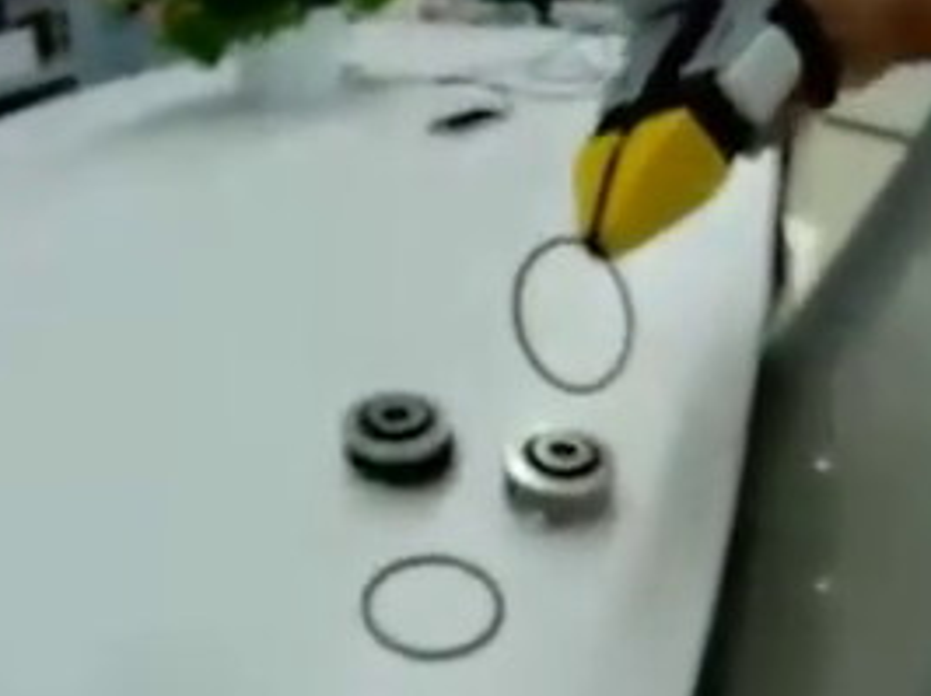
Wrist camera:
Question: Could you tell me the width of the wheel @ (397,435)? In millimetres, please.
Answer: 40 mm

